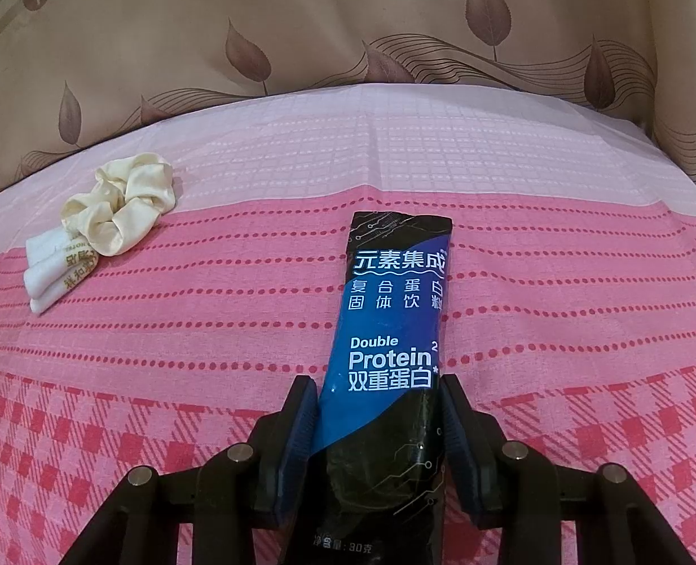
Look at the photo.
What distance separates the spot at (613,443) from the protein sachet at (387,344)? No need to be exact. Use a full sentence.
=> The distance from the spot at (613,443) to the protein sachet at (387,344) is 0.10 m.
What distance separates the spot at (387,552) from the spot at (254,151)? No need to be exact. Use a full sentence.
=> The distance from the spot at (387,552) to the spot at (254,151) is 0.27 m.
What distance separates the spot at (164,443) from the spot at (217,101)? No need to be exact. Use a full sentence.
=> The distance from the spot at (164,443) to the spot at (217,101) is 0.36 m.
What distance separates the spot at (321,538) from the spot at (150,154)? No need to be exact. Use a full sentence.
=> The distance from the spot at (321,538) to the spot at (150,154) is 0.26 m.
